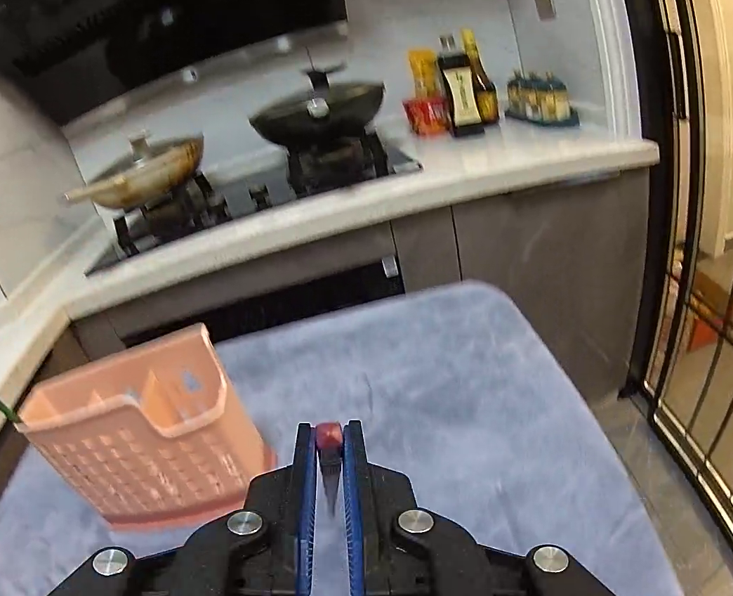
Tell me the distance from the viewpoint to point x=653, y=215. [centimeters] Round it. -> 89
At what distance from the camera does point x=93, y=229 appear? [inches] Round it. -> 45
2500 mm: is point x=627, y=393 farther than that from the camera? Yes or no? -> No
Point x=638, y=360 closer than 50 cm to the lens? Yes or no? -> No
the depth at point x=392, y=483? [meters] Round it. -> 0.09
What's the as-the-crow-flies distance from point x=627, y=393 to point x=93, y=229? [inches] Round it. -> 70
